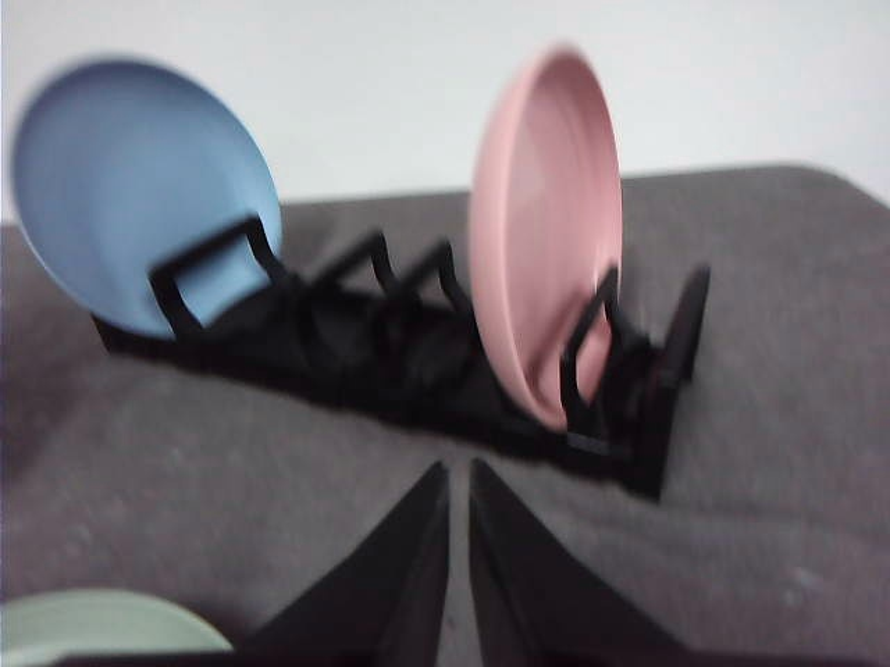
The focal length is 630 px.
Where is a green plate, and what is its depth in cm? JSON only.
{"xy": [47, 626], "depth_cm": 25.9}
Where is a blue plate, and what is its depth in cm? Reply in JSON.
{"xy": [134, 166], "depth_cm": 45.1}
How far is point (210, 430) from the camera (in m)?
0.389
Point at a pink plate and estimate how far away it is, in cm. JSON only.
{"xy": [545, 204], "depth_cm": 37.0}
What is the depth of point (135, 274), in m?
0.442
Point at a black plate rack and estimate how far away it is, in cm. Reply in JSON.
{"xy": [391, 355], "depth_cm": 37.3}
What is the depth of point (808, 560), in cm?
28.8
